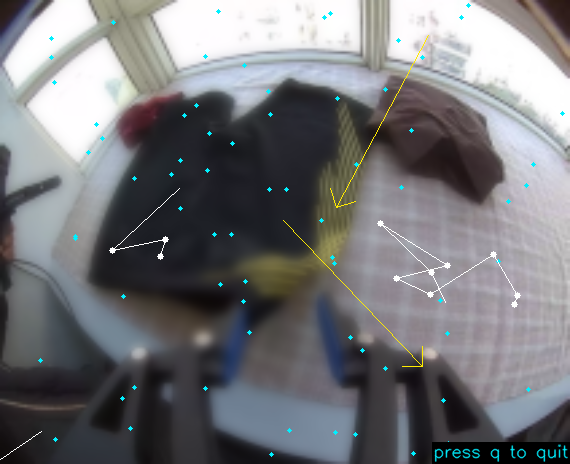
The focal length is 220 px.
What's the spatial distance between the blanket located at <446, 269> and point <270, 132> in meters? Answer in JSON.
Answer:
{"answer_m": 0.316}
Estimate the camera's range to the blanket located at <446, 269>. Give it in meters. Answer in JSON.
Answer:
{"answer_m": 0.209}
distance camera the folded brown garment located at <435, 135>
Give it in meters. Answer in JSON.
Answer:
{"answer_m": 0.239}
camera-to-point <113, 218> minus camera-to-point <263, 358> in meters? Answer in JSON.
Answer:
{"answer_m": 0.111}
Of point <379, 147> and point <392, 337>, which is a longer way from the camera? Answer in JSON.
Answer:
{"answer": "point <379, 147>"}
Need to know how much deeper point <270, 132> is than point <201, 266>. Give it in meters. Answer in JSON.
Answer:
{"answer_m": 0.076}
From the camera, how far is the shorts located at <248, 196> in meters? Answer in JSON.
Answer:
{"answer_m": 0.288}
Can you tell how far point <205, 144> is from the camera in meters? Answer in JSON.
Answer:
{"answer_m": 0.350}
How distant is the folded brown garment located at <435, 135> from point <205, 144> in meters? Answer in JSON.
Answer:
{"answer_m": 0.367}
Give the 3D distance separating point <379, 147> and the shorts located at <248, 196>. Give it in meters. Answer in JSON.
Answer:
{"answer_m": 0.206}
